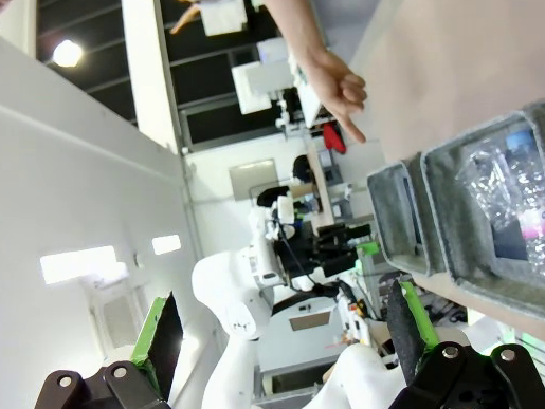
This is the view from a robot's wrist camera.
Operator: How much more remote from the camera is point (159, 108) than point (389, 273) in centimetres? Answer in JSON.
Robot: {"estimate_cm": 331}
Operator: Where along the depth axis is point (75, 188), counting from the camera in centimetres? Answer in JSON.
Robot: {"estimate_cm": 266}
Operator: Point (290, 115) or point (53, 220): which one is farther away from the camera? Answer in JSON.
Robot: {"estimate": "point (290, 115)"}
Operator: Where along the depth axis is point (162, 240), counting from the camera in centimetres? Answer in JSON.
Robot: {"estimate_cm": 438}
